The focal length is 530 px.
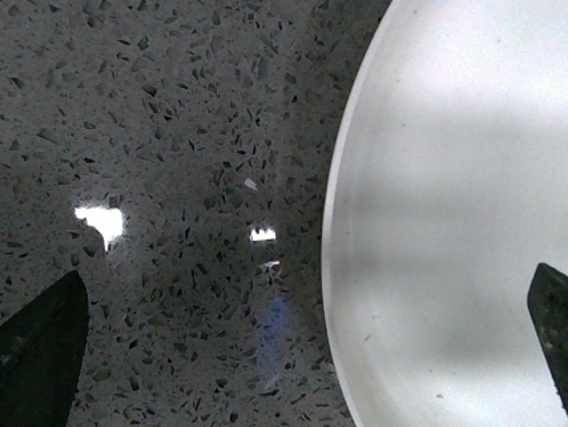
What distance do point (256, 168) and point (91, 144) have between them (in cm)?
3.5

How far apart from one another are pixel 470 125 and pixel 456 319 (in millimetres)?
46

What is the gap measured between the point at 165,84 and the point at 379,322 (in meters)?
0.071

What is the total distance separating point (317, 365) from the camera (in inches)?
4.93

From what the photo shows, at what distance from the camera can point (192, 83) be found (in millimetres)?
108

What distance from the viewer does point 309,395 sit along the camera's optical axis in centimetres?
12.6

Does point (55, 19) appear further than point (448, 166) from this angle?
No

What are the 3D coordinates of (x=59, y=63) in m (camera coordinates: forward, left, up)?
(0.101, 0.044, 0.030)

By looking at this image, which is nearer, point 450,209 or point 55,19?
point 55,19

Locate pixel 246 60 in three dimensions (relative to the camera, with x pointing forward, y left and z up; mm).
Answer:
(109, 8, 32)

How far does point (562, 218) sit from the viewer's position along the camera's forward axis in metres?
0.131

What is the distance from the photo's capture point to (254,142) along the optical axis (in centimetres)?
11.3

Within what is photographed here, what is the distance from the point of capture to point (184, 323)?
0.117 metres

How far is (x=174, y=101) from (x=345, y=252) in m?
0.049

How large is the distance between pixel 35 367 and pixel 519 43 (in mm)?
117

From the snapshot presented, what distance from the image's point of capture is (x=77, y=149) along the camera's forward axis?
0.344ft

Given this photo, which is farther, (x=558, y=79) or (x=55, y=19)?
(x=558, y=79)

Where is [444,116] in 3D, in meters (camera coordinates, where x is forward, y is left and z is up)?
(0.120, -0.036, 0.022)

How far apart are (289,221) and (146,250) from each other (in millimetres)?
31

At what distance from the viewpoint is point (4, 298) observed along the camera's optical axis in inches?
4.23

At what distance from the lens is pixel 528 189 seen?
0.418 ft
